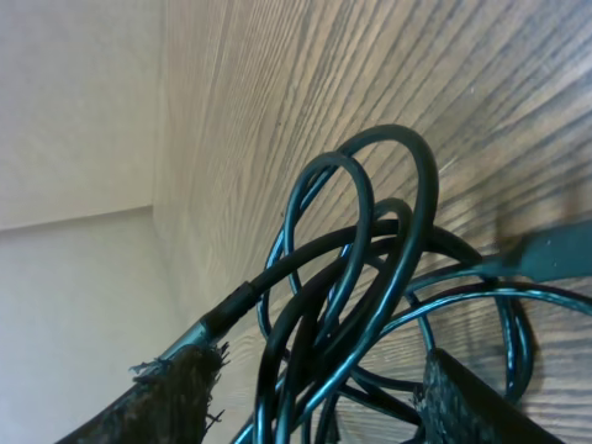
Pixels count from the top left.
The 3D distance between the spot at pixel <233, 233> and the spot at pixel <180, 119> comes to nineteen centimetres.
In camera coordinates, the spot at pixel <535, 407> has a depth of fourteen centimetres.
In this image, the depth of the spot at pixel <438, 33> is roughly fourteen centimetres.
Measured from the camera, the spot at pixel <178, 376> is eight centimetres away.
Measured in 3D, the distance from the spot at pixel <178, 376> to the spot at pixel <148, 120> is sixty-six centimetres.
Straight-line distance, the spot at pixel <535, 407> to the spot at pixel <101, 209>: ninety-three centimetres.
